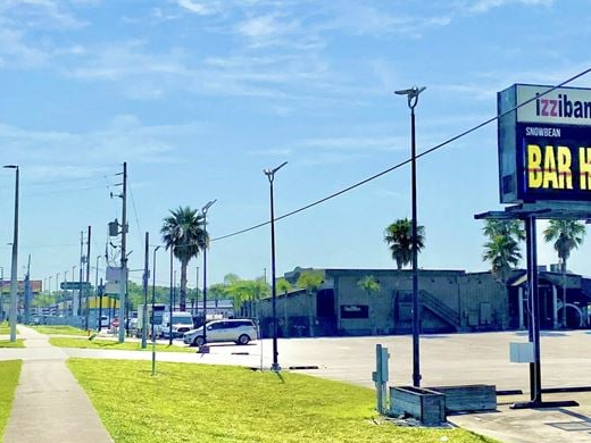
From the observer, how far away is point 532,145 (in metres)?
23.7

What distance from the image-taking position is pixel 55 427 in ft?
55.9

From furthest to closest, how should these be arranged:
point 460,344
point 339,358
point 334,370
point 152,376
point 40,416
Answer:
point 460,344 > point 339,358 > point 334,370 > point 152,376 > point 40,416

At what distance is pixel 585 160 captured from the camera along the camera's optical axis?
24126 millimetres

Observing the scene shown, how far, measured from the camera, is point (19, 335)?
236ft

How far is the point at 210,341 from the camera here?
2629 inches

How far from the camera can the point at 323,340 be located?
72.4 meters

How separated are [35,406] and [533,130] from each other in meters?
14.7

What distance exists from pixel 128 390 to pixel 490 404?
10.4 m

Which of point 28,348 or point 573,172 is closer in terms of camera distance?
point 573,172

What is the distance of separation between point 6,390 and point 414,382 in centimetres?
1151

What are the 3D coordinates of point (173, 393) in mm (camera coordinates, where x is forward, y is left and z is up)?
(26742, 3671, -5223)

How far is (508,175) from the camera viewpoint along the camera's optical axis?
24068mm

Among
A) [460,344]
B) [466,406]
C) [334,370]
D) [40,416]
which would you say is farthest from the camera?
[460,344]

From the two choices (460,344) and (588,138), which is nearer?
(588,138)

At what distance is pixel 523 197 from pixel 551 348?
119 feet

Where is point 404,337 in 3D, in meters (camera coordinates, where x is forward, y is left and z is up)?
(74.51, -9.47, -10.14)

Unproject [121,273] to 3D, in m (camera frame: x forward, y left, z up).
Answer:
(65.59, 12.86, -3.82)

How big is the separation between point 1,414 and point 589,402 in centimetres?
1631

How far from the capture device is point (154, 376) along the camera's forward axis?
3208cm

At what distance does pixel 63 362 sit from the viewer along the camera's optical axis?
35487mm

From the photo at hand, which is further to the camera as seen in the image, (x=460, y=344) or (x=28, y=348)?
(x=460, y=344)

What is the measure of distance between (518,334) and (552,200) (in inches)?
2180
